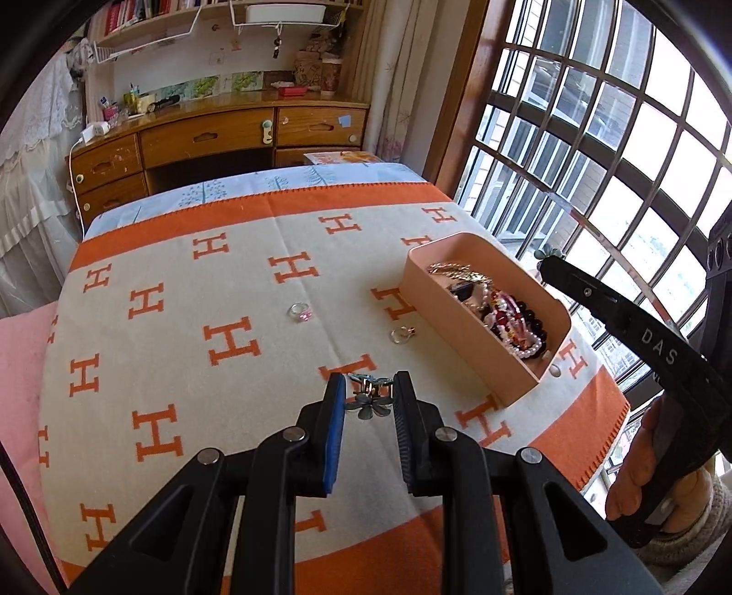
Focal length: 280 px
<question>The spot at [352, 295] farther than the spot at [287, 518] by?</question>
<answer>240 mm behind.</answer>
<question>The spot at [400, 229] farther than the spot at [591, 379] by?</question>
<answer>120 mm behind.</answer>
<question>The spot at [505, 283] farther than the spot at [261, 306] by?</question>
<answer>59 mm behind.</answer>
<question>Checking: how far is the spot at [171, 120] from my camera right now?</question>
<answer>It's roughly 597 mm from the lens.</answer>
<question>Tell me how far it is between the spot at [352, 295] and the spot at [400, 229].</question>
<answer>Around 150 mm.</answer>
